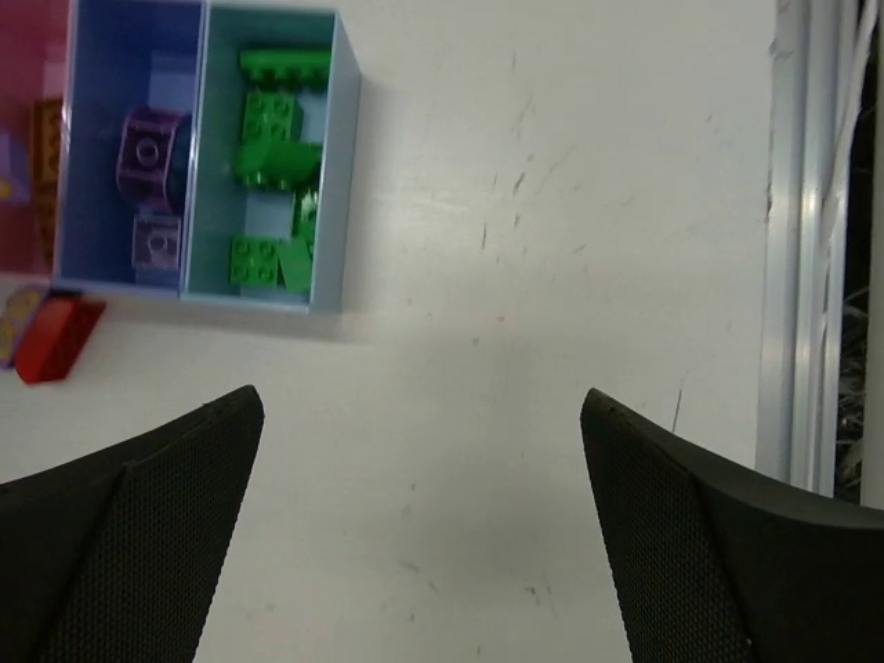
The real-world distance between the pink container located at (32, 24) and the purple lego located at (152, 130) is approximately 125 mm.
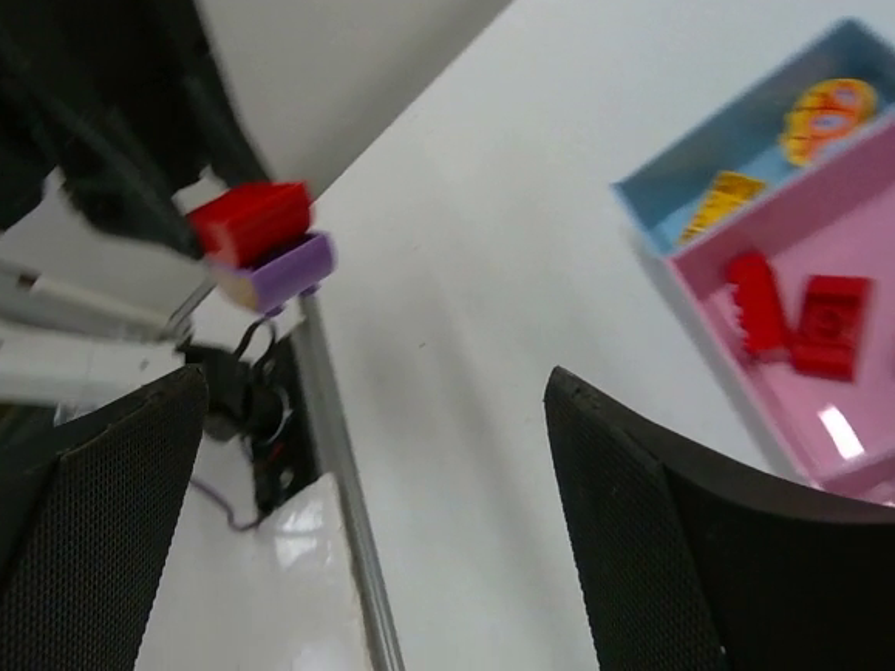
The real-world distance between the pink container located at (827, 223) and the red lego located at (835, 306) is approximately 65 mm.
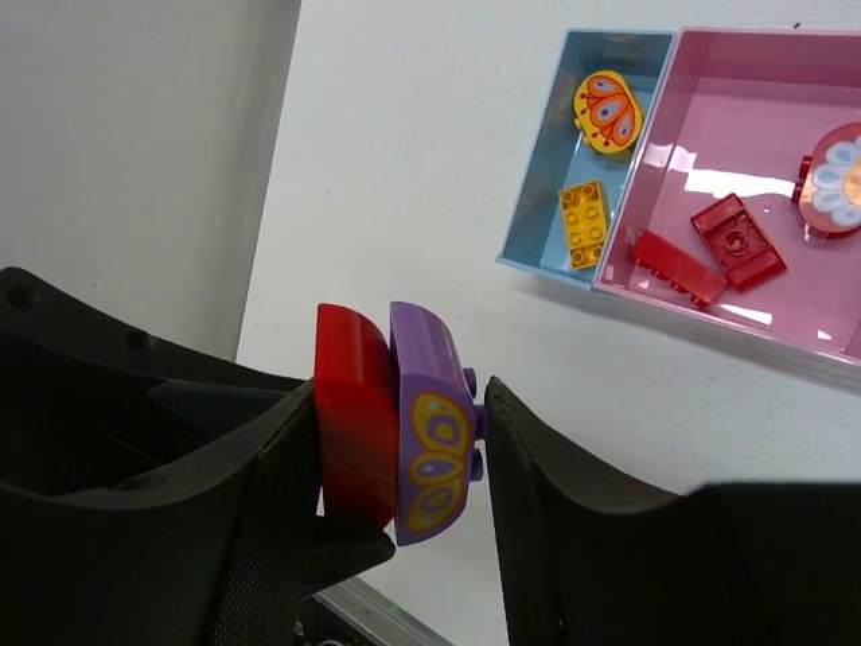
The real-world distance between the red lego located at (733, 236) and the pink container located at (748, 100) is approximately 96 mm.
